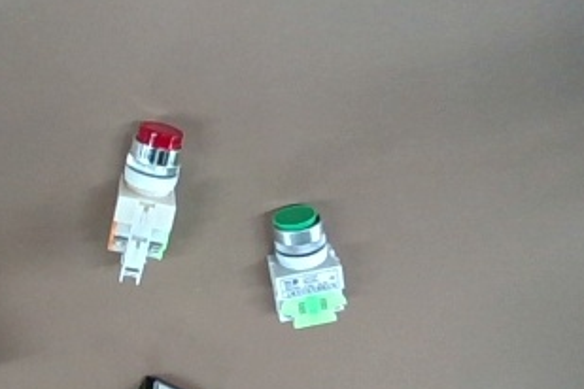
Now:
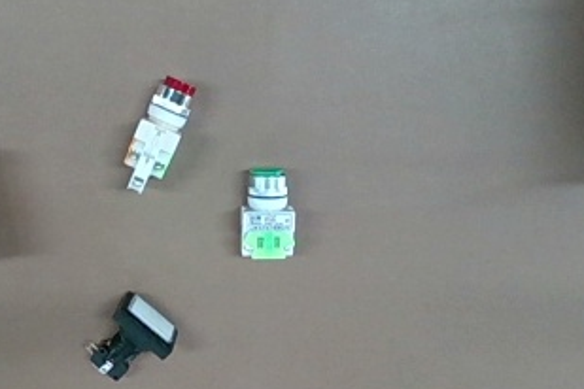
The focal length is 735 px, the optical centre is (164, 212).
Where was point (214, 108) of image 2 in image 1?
[211, 147]
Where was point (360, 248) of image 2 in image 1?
[424, 275]
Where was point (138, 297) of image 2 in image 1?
[160, 383]
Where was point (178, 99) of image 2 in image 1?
[161, 158]
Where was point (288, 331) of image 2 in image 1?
[348, 381]
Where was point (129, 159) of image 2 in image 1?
[114, 245]
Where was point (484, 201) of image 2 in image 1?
[580, 189]
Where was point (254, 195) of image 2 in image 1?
[284, 252]
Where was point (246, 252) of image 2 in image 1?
[286, 317]
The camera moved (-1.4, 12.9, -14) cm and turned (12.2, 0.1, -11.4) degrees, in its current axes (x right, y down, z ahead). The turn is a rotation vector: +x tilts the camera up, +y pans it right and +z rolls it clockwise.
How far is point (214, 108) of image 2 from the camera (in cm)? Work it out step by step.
In image 1: (211, 147)
Lens distortion: small
With the camera's turn undone = (211, 147) rotated by (-12.2, -0.1, 11.4) degrees = (206, 314)
Disparity in y = 314 - 108 = 206 px
Pixels from centre = 314 - 212 = 102 px
Depth = (focal length × move down - pixels from centre × move ahead) / disparity = (735 × 12.9 - 102 × (-14)) / 206 = (9481.5 - (-1428)) / 206 = 10909.5 / 206 = 53.0 cm
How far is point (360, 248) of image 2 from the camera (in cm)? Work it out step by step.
In image 1: (424, 275)
Lens distortion: small
With the camera's turn undone = (424, 275) rotated by (-12.2, -0.1, 11.4) degrees = (401, 491)
Disparity in y = 491 - 248 = 243 px
Pixels from centre = 491 - 212 = 279 px
Depth = (focal length × move down - pixels from centre × move ahead) / disparity = (735 × 12.9 - 279 × (-14)) / 243 = (9481.5 - (-3906)) / 243 = 13387.5 / 243 = 55.1 cm
